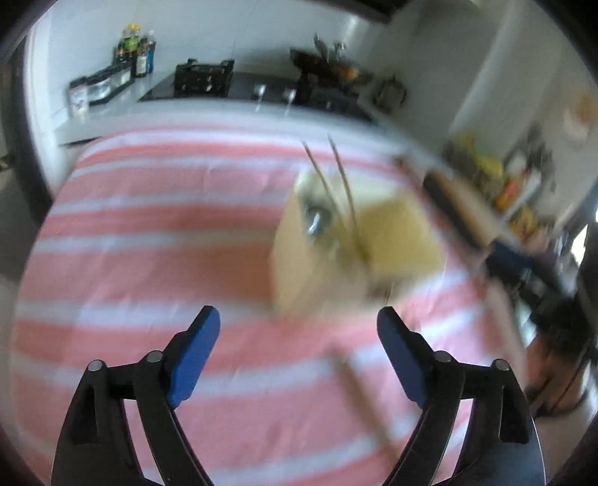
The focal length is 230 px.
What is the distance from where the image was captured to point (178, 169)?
36.1 cm

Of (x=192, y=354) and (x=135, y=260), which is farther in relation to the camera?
(x=135, y=260)

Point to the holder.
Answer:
[336, 243]

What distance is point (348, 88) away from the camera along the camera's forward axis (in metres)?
0.63

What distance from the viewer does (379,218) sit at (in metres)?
0.29

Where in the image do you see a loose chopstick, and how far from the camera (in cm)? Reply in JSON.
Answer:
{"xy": [364, 400], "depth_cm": 22.1}

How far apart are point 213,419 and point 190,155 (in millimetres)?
435

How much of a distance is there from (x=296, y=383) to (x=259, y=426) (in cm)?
6.4

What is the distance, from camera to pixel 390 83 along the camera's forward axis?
0.81 meters

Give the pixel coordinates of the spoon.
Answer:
(316, 220)

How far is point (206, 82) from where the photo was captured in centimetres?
53.7

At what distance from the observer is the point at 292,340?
0.817 feet

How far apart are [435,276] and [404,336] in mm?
152

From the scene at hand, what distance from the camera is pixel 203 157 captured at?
398 millimetres

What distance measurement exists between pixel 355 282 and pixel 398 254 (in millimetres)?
132

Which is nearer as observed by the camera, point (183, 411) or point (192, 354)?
point (192, 354)

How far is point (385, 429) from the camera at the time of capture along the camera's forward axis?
0.655ft

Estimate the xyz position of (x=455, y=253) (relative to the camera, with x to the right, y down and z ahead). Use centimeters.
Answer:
(36.4, 1.3, 44.0)

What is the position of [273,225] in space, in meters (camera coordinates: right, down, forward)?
(-0.036, -0.033, 0.343)

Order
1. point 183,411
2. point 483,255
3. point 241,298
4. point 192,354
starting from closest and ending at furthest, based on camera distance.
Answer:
point 192,354 → point 183,411 → point 241,298 → point 483,255
